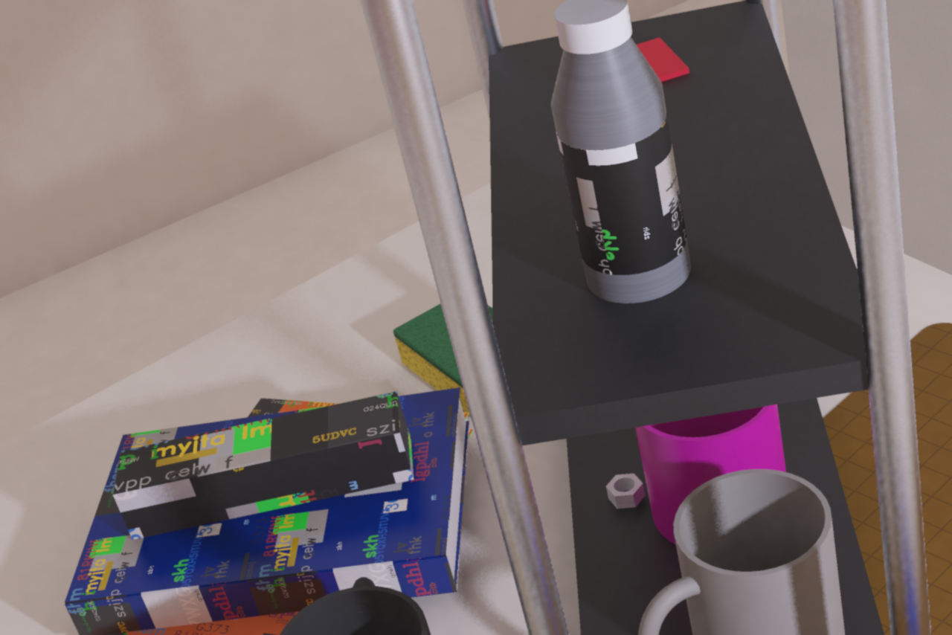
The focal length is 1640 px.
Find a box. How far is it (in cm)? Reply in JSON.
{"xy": [264, 465], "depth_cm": 98.2}
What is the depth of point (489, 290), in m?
1.236
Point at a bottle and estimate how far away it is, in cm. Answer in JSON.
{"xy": [617, 156], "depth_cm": 67.6}
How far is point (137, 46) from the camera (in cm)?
302.9
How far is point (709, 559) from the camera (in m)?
0.862
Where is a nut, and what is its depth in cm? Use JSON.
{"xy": [628, 496], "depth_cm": 97.4}
